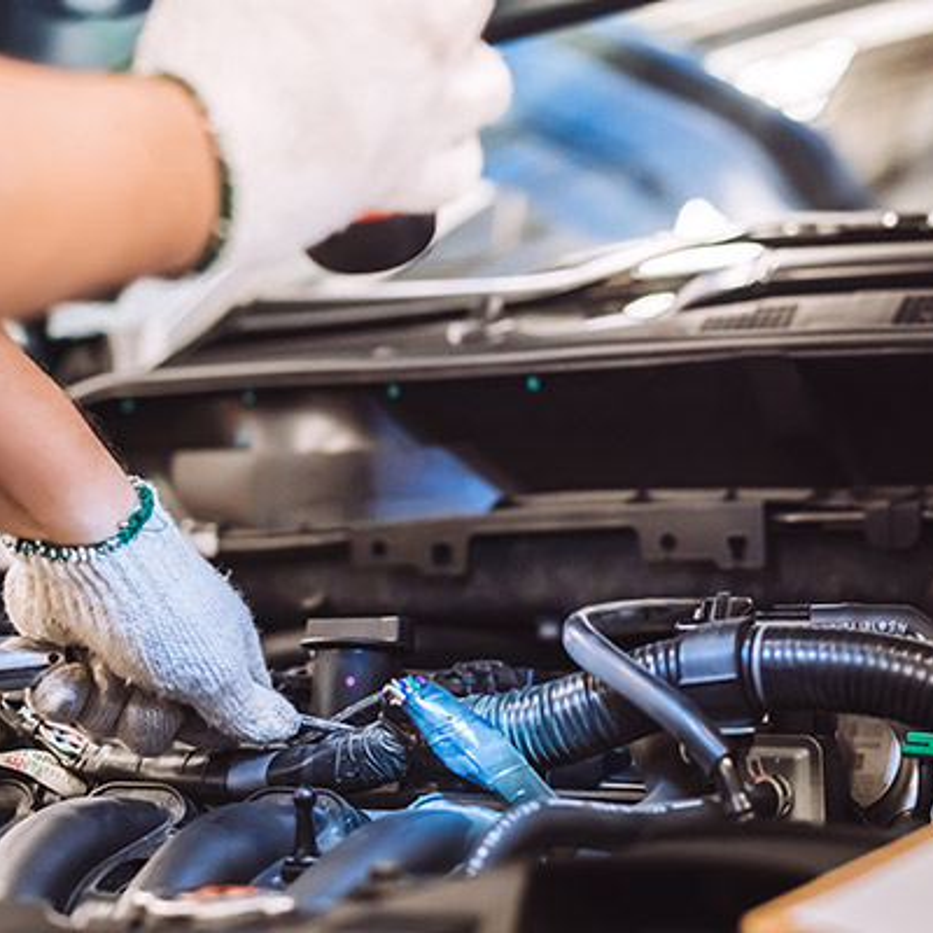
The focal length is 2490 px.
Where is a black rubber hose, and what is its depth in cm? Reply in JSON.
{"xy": [794, 684], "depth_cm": 92.4}
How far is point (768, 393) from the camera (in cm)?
124.9
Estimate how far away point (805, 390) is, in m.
1.24
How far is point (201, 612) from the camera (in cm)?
102.4
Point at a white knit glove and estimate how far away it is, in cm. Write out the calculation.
Position in the image: (148, 644)
Opposite edges: (10, 570), (297, 726)
Span in pixels = √((297 - 10)² + (726 - 570)²) = 327 px
Actual span ≈ 13.5 cm
Distance = focal length × actual span / span in pixels = 2490 × 13.5 / 327 = 102.8 cm
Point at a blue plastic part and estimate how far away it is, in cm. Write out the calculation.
Position in the image: (469, 742)
Opposite edges: (395, 682), (549, 798)
Span in pixels = √((549 - 395)² + (798 - 682)²) = 193 px
Actual span ≈ 7.6 cm
Distance = focal length × actual span / span in pixels = 2490 × 7.6 / 193 = 98.1 cm
